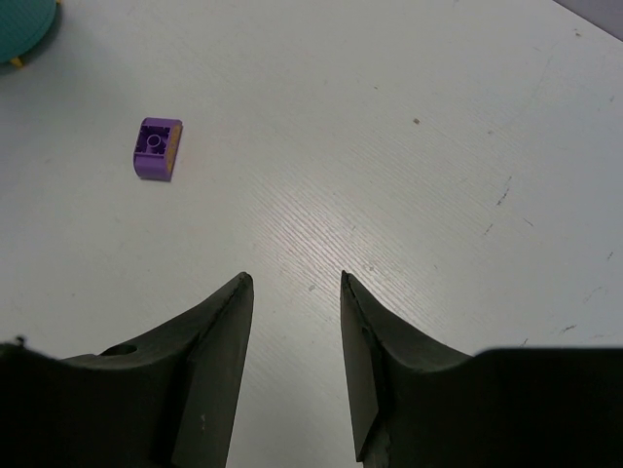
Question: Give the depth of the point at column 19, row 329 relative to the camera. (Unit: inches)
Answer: 13.4 inches.

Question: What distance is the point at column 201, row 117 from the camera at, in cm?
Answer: 39.2 centimeters.

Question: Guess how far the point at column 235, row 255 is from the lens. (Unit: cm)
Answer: 35.3 centimeters.

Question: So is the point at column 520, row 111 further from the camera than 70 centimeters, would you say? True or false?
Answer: False.

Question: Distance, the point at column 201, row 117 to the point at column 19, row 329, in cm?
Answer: 26.1 centimeters.

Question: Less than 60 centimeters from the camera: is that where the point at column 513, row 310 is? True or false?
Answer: True.

